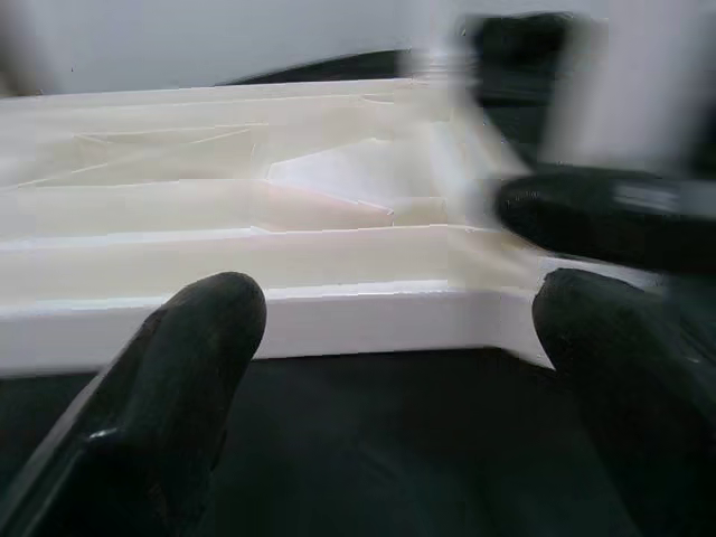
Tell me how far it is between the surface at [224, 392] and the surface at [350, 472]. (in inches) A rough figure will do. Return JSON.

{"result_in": 3}

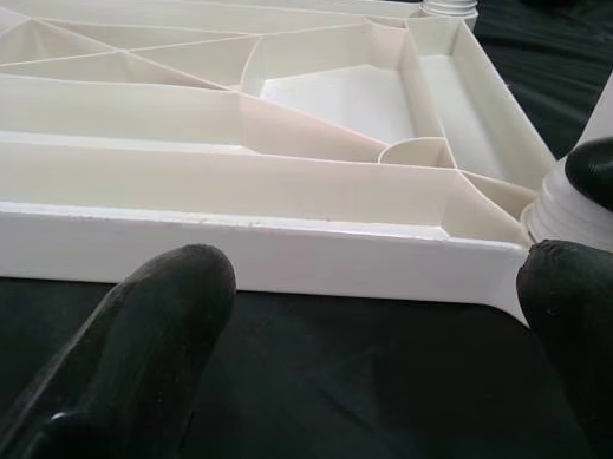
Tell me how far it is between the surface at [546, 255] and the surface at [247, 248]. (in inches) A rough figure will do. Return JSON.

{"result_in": 4}

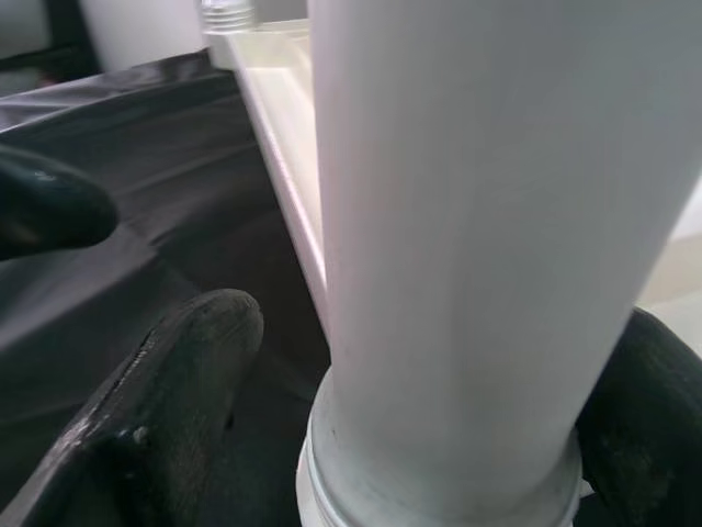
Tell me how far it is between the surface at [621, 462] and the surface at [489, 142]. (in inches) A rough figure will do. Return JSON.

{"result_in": 2}

